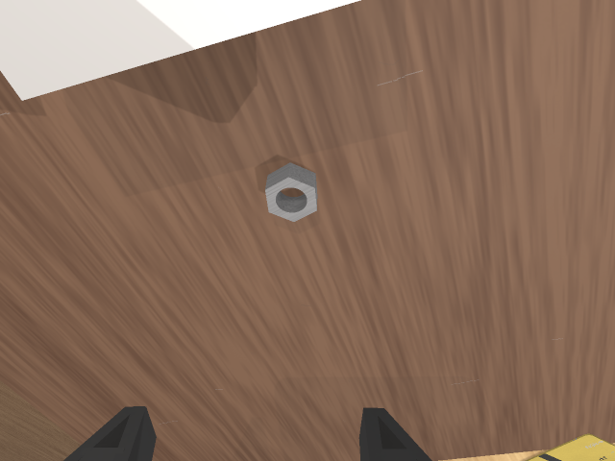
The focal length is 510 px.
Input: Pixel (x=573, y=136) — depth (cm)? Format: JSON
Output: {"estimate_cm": 15.6}
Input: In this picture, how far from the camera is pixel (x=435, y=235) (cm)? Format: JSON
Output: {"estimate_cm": 18.5}
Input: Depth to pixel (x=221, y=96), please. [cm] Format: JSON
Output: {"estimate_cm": 15.2}
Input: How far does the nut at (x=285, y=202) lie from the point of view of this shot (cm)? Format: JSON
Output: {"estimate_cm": 17.3}
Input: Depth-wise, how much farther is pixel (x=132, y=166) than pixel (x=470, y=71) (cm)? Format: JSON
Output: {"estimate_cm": 2.6}
